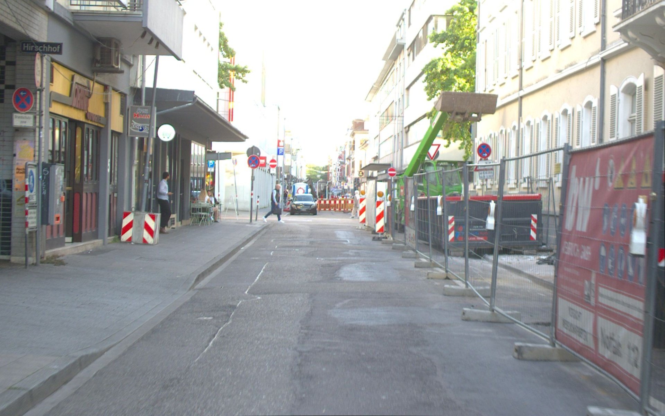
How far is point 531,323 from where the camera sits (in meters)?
14.3

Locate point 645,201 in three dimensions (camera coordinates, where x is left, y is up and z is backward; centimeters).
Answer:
(-217, 1, -819)

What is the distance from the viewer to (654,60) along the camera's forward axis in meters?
25.1

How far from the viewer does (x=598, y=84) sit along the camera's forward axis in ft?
101

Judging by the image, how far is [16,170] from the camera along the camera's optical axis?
66.9 feet

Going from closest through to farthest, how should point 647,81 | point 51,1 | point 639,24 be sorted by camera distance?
point 51,1
point 639,24
point 647,81

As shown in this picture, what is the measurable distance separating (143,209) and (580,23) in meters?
13.7

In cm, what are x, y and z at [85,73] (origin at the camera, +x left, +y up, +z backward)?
(478, 253, -2321)

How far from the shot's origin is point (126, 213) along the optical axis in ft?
95.2

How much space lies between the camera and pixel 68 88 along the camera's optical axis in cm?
2207

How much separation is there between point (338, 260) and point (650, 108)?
7.35m

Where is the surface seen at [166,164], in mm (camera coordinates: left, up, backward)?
(4770, 1137, -34435)

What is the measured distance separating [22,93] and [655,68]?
13.3m

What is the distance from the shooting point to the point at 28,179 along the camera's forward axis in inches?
791

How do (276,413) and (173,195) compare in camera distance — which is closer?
(276,413)

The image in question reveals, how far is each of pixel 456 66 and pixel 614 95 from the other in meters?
40.5

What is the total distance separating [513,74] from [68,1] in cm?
2650

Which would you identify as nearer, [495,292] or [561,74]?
[495,292]

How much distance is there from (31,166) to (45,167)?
1.57ft

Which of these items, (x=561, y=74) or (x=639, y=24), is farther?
(x=561, y=74)

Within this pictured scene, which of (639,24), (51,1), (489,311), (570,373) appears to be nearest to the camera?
(570,373)

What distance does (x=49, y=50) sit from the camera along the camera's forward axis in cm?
1989

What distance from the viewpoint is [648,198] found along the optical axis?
8.10 m
